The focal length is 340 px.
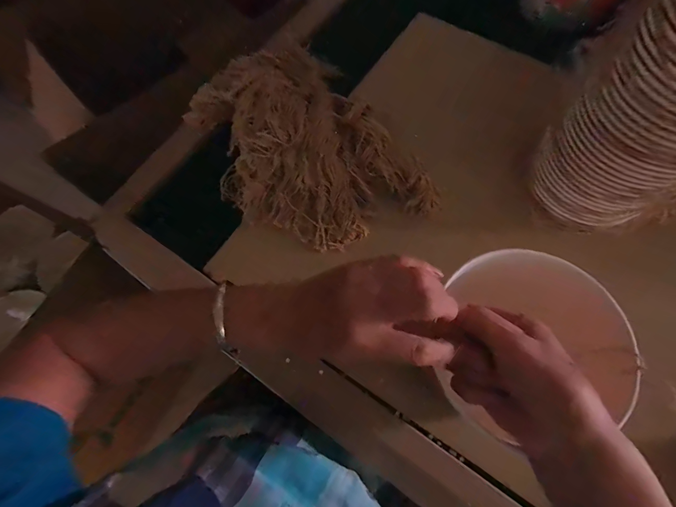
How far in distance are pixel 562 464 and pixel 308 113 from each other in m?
0.444

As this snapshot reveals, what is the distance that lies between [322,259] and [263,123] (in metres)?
0.193

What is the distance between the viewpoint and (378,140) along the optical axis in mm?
461

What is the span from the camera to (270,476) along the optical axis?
1.024 ft

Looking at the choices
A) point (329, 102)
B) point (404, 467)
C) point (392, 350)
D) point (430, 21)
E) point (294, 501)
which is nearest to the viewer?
point (392, 350)

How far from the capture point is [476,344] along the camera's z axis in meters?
0.255

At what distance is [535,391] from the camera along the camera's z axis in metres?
0.229

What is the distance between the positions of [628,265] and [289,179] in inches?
19.01

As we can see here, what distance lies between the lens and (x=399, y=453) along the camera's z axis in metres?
0.399

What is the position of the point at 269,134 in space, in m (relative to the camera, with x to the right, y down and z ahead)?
(-0.090, -0.156, 0.446)

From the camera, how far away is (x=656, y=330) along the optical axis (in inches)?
16.46

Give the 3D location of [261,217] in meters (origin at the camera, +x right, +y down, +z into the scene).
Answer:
(-0.102, -0.049, 0.455)

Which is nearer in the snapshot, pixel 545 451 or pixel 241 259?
pixel 545 451

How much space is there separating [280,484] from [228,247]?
27.5 centimetres

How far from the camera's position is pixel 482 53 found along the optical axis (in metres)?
0.560

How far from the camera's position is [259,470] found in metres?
0.311

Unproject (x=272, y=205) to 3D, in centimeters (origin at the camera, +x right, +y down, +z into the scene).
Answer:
(-8.8, -6.5, 45.5)

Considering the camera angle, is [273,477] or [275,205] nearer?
[273,477]

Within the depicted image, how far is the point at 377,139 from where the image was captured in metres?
0.461

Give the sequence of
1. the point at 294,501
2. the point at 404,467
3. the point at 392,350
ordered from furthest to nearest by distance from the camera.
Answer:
1. the point at 404,467
2. the point at 294,501
3. the point at 392,350

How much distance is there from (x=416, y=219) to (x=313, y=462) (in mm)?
314

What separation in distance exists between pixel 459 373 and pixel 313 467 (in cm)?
17.4

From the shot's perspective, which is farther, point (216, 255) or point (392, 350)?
point (216, 255)
